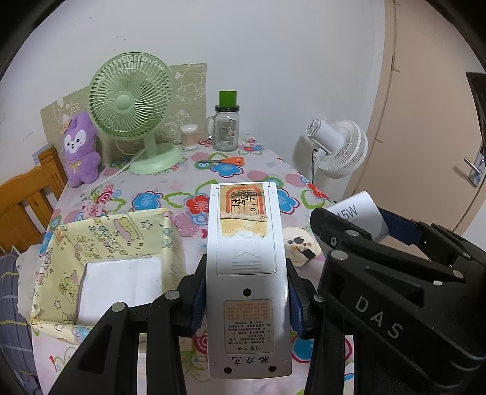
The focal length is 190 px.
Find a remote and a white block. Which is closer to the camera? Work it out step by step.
Remote: at (246, 273), depth ~ 9.4 cm
White block: at (118, 283), depth ~ 21.6 cm
Comparison: 9.4 < 21.6
Closer: remote
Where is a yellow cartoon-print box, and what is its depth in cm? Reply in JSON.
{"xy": [100, 243], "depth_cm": 20.9}
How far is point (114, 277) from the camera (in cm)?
22.1
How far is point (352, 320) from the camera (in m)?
0.051
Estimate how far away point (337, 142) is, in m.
0.684
